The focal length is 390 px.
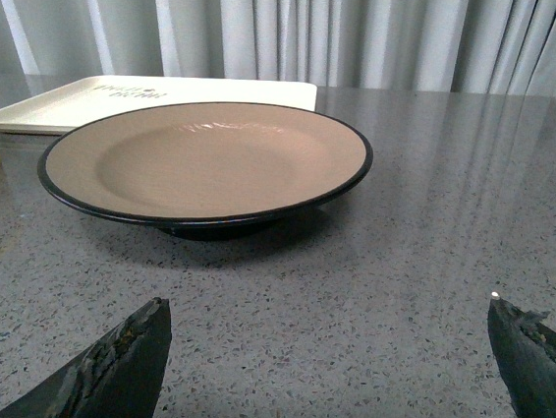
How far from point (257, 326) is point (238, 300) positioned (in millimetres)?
22

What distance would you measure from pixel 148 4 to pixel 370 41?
1.278 ft

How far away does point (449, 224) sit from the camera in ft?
0.93

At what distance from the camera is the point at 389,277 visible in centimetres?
22.9

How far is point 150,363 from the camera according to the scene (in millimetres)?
87

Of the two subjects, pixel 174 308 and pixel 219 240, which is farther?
pixel 219 240

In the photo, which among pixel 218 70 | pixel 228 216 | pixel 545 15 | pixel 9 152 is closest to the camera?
pixel 228 216

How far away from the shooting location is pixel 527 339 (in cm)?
8.2

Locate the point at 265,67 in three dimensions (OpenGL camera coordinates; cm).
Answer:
(-2.1, 25.0, -70.2)

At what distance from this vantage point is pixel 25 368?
0.566ft

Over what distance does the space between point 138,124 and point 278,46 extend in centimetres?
42.0

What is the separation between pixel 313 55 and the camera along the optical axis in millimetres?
682

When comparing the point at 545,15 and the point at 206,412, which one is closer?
the point at 206,412

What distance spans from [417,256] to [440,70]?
53.6cm

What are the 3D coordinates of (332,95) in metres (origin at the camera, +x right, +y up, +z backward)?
(0.090, 0.186, -0.648)

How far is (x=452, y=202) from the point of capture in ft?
1.04

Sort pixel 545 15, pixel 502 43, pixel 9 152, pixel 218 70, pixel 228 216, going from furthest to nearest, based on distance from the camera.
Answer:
pixel 218 70
pixel 502 43
pixel 545 15
pixel 9 152
pixel 228 216

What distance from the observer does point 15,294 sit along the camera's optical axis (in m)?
0.22

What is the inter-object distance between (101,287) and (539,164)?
0.42 meters

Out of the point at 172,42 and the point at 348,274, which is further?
the point at 172,42

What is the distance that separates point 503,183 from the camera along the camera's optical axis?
351 mm

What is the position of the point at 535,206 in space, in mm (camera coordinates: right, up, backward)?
(211, 2, -312)

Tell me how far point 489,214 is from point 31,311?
312 millimetres
